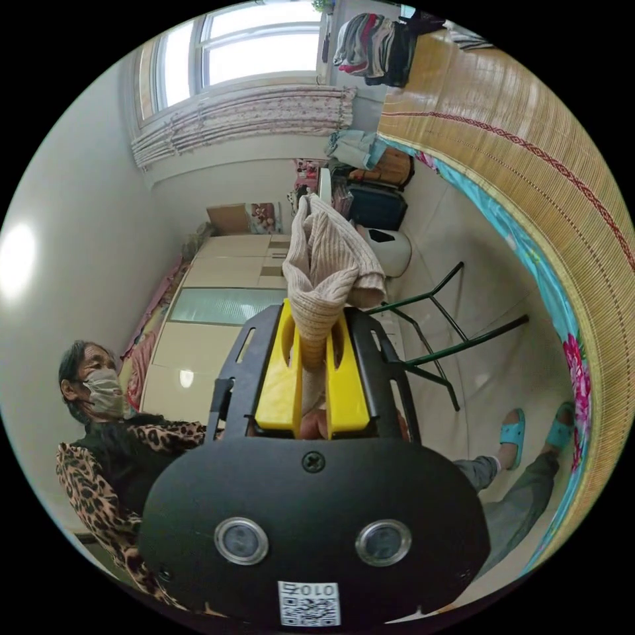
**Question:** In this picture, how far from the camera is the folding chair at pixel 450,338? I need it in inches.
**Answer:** Around 43.6 inches

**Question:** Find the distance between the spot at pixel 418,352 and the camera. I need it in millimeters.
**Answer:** Around 1533 millimeters

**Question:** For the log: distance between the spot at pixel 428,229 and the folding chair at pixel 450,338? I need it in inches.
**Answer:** Around 35.5 inches

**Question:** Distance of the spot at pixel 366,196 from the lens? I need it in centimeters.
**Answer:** Around 147.9 centimeters

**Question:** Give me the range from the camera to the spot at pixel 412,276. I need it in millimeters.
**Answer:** Around 1615 millimeters

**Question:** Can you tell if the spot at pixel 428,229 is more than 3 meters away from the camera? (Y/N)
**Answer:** N

